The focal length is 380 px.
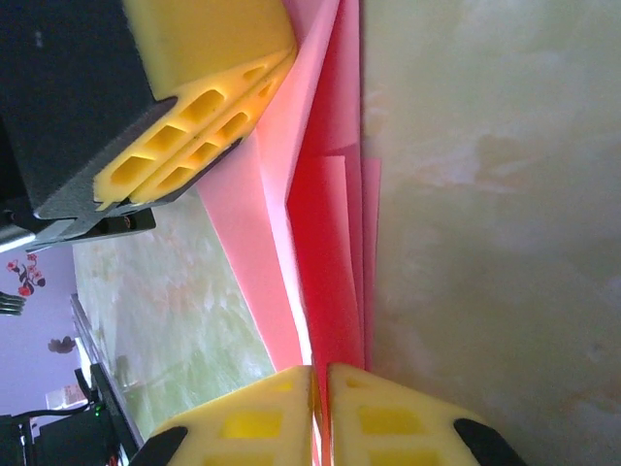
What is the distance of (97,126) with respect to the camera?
0.072 metres

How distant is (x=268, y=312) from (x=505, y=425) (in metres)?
0.076

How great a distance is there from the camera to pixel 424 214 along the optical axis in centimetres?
7.5

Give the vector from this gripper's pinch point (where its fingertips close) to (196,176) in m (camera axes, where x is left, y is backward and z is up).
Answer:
(0.039, -0.029, 0.055)

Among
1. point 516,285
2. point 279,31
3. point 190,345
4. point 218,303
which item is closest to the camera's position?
point 516,285

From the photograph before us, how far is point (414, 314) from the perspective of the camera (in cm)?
8.0

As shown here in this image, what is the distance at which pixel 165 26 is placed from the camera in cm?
7.0

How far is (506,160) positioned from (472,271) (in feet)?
0.067

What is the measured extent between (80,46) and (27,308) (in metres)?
0.684

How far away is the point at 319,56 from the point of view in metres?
0.085

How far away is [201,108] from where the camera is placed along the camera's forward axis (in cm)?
8.7

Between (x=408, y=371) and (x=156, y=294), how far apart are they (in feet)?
0.618

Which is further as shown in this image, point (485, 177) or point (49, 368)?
point (49, 368)

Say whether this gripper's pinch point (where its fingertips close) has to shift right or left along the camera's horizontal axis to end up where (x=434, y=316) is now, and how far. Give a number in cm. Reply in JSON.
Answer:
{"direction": "right", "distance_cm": 2.3}

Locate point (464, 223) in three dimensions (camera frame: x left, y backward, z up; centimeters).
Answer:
(-2.7, -6.9, 0.2)

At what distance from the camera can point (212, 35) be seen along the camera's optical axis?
7.6cm

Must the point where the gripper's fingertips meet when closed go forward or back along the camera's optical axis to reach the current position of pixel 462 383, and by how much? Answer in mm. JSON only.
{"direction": "back", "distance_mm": 20}

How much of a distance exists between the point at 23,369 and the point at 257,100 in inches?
28.79

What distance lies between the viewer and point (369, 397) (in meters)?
0.072

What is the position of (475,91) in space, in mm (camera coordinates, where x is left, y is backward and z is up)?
(-28, -64, 24)

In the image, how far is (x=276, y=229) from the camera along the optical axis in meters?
0.109

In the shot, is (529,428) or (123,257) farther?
(123,257)

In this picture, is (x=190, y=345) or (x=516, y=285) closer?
(x=516, y=285)

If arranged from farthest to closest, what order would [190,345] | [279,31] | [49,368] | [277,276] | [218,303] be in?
[49,368] > [190,345] > [218,303] > [277,276] > [279,31]

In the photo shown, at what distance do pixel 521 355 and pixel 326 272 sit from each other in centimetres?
4.6

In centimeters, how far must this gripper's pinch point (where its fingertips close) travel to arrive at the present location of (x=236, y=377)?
7.3

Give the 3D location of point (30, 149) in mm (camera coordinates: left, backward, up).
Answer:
(56, -74, 17)
